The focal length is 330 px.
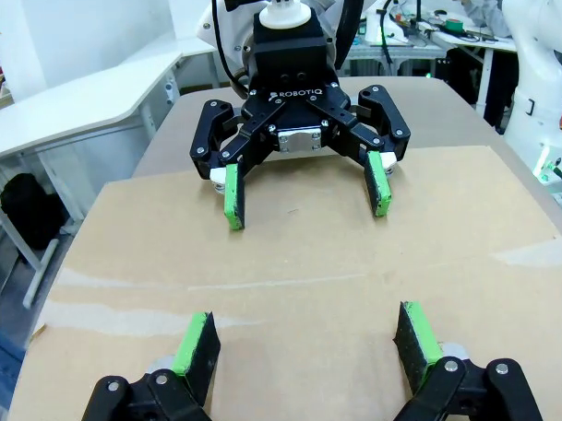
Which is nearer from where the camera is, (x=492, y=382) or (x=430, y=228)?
(x=492, y=382)

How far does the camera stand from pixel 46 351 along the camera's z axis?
142 mm

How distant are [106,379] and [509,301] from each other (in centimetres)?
17.6

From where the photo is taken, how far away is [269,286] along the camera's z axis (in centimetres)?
16.2

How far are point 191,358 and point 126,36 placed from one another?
2.325 metres

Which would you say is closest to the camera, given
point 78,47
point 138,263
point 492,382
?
point 492,382

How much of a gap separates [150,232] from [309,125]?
126mm

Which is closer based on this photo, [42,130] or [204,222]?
[204,222]

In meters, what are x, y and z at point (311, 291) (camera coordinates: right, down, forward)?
(0.015, 0.039, 0.157)

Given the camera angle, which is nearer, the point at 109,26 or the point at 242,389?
the point at 242,389

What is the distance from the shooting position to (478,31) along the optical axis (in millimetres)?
1352

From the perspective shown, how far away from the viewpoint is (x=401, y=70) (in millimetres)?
1866

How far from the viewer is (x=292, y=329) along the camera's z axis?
0.468 feet

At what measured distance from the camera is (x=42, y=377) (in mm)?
125

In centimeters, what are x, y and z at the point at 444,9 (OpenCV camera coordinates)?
(127.4, -157.8, 207.0)

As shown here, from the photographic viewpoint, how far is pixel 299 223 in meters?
0.205

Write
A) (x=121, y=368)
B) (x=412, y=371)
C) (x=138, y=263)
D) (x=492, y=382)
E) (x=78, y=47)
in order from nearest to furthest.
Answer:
(x=492, y=382) < (x=412, y=371) < (x=121, y=368) < (x=138, y=263) < (x=78, y=47)

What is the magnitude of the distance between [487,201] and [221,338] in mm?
181

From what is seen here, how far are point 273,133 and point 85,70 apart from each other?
178.6cm

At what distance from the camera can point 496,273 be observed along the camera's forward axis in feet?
0.488

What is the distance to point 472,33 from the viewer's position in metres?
1.339

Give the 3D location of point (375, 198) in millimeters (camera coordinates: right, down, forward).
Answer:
(56, -7, 195)

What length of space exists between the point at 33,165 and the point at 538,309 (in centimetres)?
204.9
